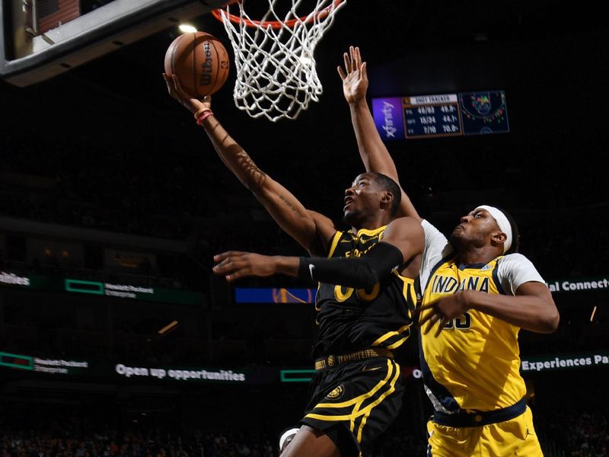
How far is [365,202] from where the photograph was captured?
4004 mm

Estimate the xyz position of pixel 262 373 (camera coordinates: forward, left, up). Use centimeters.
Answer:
(2094, 110, -376)

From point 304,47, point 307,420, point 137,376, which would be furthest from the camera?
point 137,376

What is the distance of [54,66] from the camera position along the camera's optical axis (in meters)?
4.26

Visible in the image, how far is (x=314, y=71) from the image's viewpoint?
21.1 feet

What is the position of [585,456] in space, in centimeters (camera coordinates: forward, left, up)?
(1877, -654, -530)

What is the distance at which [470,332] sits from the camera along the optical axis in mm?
4059

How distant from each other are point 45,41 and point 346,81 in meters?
1.79

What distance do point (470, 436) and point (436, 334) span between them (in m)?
0.53

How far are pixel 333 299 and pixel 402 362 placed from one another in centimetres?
1817

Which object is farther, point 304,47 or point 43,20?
point 304,47

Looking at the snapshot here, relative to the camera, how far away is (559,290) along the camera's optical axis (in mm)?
20781

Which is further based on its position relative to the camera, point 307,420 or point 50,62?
point 50,62

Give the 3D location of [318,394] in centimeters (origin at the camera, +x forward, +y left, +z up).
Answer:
(368, -6, -76)

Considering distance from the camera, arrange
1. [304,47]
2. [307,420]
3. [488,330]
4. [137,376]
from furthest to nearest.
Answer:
[137,376], [304,47], [488,330], [307,420]

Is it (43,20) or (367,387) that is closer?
(367,387)

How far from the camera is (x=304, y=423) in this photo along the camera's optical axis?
11.3ft

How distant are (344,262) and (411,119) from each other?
17456 mm

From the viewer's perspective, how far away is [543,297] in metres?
3.71

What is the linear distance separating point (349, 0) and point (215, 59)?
13.2 meters

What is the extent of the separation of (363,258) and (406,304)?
1.67 feet

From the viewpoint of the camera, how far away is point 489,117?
2045cm

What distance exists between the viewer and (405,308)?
3805 mm
